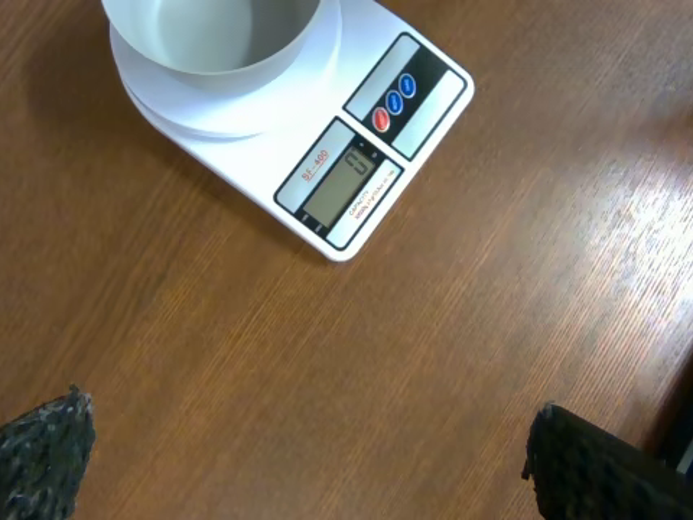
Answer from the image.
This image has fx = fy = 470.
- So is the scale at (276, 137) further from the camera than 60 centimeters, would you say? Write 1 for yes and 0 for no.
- 0
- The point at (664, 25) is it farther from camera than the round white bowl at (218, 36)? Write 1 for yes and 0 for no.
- 1
